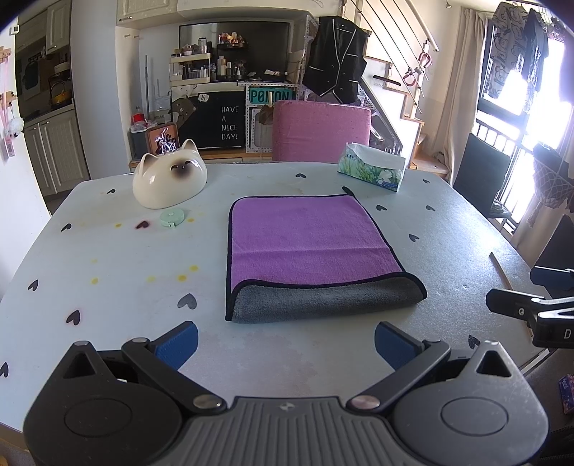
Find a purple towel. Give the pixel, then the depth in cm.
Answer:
(309, 237), 48.0 cm

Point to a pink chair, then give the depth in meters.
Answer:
[321, 129], 1.757 meters

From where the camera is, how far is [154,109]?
1.978 m

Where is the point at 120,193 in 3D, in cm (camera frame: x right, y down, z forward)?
(-41.9, -17.2, 56.9)

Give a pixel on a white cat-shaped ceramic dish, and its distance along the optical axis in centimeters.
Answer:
(169, 178), 49.4 centimeters

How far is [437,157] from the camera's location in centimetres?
265.8

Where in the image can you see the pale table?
[108,258]

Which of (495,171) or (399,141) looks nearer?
(495,171)

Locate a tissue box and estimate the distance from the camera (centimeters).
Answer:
(371, 167), 64.1 centimeters

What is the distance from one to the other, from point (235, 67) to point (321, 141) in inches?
35.90

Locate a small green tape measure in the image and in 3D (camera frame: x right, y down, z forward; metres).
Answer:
[172,218], at (-0.220, -0.083, 0.482)

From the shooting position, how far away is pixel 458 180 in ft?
5.140

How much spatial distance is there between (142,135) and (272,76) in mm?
1186

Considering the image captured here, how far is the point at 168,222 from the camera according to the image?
473 mm

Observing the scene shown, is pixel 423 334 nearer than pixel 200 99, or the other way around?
pixel 423 334

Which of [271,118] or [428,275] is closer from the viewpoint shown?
[428,275]

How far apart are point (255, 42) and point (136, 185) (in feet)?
7.016

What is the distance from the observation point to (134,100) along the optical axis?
5.782 feet

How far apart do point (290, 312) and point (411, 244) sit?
307mm

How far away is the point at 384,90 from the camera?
179.9cm

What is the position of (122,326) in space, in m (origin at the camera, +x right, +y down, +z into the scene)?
(-0.226, 0.090, 0.312)

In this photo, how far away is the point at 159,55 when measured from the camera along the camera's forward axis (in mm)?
1646

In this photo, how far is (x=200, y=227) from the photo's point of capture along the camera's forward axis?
1.589 ft
